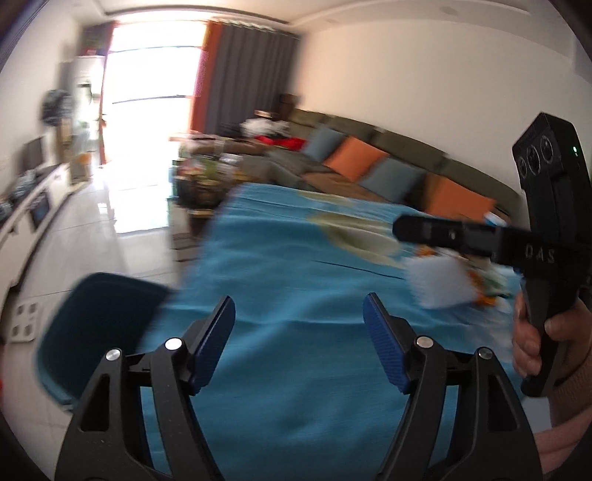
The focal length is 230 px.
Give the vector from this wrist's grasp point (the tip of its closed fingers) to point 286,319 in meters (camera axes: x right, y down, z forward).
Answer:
(-0.011, 0.035, 0.055)

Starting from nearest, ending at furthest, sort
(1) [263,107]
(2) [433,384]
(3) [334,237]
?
(2) [433,384] → (3) [334,237] → (1) [263,107]

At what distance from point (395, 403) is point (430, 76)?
2446 millimetres

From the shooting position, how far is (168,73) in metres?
2.457

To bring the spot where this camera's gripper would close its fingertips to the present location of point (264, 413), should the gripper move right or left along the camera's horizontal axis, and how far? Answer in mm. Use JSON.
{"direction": "left", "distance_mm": 22}

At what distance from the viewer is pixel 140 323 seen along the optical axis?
23.9cm

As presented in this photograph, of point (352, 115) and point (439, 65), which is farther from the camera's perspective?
point (352, 115)

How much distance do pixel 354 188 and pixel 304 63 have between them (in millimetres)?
2805

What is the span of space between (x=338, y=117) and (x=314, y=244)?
2.557 m

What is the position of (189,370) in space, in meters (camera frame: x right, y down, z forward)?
(-0.039, 0.047, 0.063)

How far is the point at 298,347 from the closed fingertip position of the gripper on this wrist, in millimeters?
61

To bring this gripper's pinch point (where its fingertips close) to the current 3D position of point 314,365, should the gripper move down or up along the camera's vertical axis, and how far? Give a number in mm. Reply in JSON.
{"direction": "down", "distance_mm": 62}

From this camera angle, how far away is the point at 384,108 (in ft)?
6.649

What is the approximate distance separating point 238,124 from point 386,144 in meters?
2.370

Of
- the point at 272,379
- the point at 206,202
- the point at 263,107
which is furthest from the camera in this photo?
the point at 263,107

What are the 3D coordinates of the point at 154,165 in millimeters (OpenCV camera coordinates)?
(-2129, -1040, 2709)

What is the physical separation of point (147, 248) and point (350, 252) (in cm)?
152.0

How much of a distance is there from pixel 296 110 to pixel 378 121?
1387 millimetres

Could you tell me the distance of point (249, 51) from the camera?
2.704 metres

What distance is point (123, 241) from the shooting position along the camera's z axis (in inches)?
51.28

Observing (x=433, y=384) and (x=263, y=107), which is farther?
(x=263, y=107)

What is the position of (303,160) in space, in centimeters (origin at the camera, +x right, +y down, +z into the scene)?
(3.9, -76.9, 218.1)

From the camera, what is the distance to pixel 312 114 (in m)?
2.705

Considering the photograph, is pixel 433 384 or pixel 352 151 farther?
pixel 352 151

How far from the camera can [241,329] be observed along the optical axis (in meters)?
0.168

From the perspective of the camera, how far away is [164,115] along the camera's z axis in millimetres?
2900

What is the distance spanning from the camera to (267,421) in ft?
0.350
